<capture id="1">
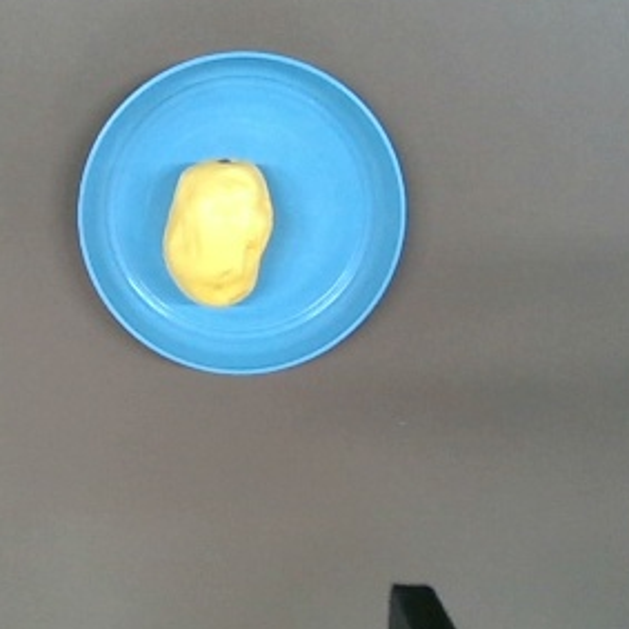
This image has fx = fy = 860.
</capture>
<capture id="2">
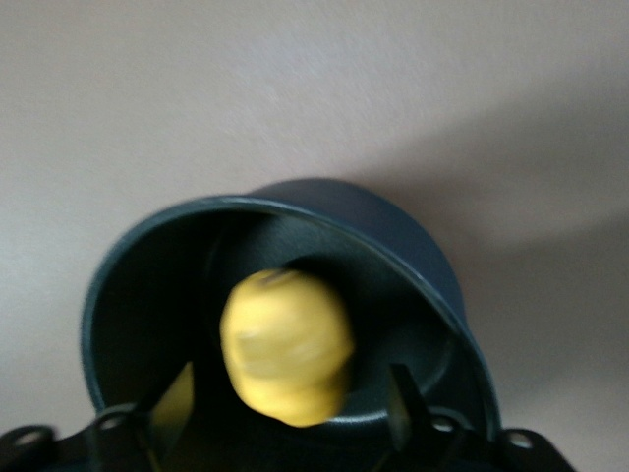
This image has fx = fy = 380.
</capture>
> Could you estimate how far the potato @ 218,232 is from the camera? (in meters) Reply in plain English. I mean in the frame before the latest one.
Roughly 0.505 m.
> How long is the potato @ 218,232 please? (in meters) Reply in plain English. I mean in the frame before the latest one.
0.089 m end to end.
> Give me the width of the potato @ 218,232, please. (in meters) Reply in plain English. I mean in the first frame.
My estimate is 0.061 m.
